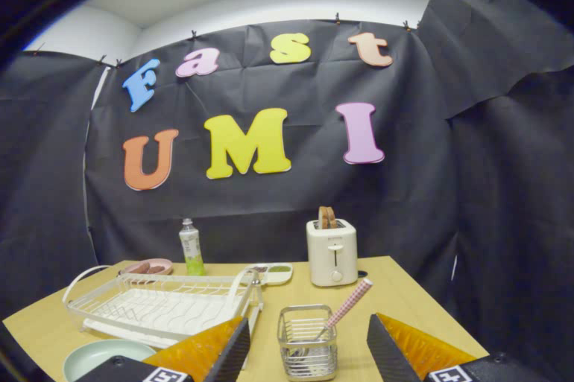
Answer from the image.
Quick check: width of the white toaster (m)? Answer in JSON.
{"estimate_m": 0.12}
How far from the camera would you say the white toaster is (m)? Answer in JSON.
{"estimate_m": 0.58}
